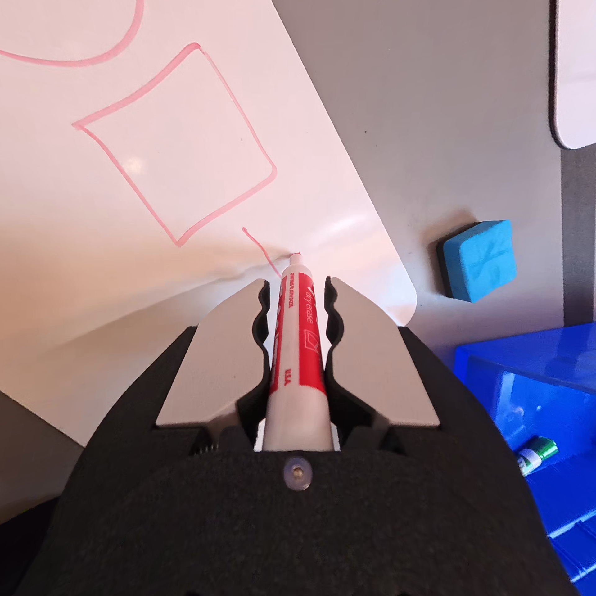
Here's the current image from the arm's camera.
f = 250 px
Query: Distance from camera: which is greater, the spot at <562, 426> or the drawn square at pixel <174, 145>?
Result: the spot at <562, 426>
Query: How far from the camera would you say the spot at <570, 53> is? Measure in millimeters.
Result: 190 mm
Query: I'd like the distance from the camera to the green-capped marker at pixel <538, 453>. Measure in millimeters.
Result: 275 mm
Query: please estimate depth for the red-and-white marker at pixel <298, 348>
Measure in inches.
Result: 3.2 in
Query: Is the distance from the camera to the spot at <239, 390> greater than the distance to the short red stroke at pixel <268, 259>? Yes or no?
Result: no
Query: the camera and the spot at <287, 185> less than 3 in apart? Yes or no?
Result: no
